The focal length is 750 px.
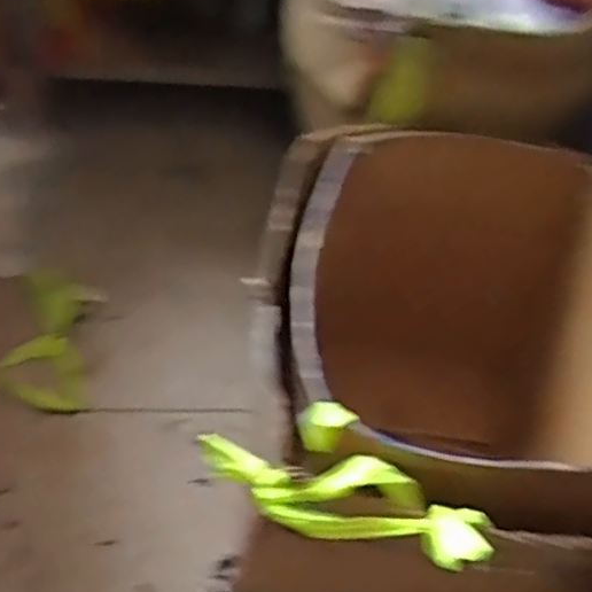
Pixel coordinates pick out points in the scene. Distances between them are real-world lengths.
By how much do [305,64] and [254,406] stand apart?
1.782ft

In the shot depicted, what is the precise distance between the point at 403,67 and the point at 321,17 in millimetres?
135

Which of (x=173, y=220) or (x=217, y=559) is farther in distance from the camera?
(x=173, y=220)

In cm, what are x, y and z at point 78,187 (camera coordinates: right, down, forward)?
(-47.3, -23.4, 161.2)

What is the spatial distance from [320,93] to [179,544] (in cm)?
74.8

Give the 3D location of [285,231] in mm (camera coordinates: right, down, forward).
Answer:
(-16, -81, 958)

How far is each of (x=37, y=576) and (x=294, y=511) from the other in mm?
597

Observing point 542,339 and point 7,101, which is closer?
point 542,339

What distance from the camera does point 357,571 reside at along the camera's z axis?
113.5 centimetres

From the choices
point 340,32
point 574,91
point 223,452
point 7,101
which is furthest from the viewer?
point 7,101

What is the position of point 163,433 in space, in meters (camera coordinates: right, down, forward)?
(-0.228, 0.235, 1.257)

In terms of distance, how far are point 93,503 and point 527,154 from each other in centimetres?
86.1

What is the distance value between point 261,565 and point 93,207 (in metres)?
0.876

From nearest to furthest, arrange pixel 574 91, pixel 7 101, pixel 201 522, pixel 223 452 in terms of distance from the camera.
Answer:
pixel 223 452
pixel 201 522
pixel 574 91
pixel 7 101

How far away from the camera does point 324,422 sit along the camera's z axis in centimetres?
78.7

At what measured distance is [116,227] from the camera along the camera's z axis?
1.680 meters

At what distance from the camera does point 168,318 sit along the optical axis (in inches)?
52.54

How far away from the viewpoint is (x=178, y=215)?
1.703 m

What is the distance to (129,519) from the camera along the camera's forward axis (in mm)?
1201

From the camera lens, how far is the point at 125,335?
1.321m

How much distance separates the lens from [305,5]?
1114 millimetres

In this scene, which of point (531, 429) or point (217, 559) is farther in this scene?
point (531, 429)

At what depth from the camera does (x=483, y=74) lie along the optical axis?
4.734 feet
